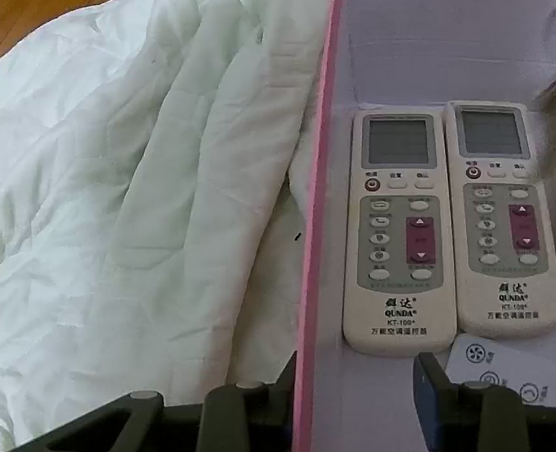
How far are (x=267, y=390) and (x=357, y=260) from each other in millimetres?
126

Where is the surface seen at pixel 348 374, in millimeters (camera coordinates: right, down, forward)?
(31, 67, 209)

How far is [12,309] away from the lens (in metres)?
0.288

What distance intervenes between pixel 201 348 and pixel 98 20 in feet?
1.257

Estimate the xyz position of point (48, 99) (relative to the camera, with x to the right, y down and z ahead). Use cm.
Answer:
(-20.7, -11.2, 38.3)

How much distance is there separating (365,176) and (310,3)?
158 millimetres

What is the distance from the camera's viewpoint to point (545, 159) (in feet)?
0.748

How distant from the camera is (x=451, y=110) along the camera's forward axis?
0.258m

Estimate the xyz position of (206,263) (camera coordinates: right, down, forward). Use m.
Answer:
(-0.036, 0.018, 0.240)

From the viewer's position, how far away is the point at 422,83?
0.265 m

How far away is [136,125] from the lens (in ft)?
1.013

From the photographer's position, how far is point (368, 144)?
0.255 meters

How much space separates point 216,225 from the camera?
25.0 cm

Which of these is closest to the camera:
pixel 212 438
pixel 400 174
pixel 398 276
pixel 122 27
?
pixel 212 438

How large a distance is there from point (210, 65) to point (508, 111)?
7.92 inches

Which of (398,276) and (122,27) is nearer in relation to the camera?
(398,276)

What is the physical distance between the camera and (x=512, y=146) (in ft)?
0.779

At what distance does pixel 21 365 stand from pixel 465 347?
253mm

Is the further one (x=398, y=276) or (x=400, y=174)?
(x=400, y=174)

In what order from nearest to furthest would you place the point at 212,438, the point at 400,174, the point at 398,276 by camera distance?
the point at 212,438, the point at 398,276, the point at 400,174

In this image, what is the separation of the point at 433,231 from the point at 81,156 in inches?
9.03

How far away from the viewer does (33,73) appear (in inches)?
16.38

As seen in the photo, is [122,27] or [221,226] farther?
[122,27]
